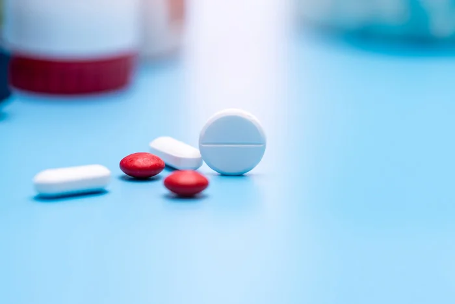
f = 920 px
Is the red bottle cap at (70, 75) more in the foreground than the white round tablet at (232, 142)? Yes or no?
no
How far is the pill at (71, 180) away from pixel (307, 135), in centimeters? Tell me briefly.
distance from the pill at (71, 180) to pixel (307, 135) is roughly 6.9 cm
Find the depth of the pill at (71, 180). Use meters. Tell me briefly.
Looking through the camera, the pill at (71, 180) is about 0.177 m away.
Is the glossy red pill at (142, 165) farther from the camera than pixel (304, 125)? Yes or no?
no
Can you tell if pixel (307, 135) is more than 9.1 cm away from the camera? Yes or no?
yes
